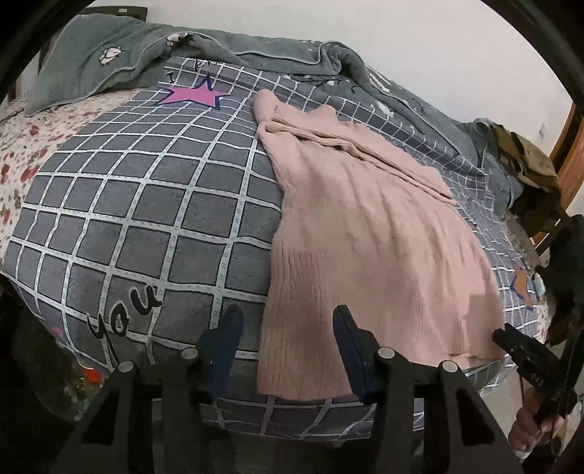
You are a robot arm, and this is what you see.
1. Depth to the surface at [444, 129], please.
51.2 cm.
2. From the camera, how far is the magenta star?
30.5 cm.
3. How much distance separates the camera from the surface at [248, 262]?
15.5 cm.
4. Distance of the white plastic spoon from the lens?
Not in view.
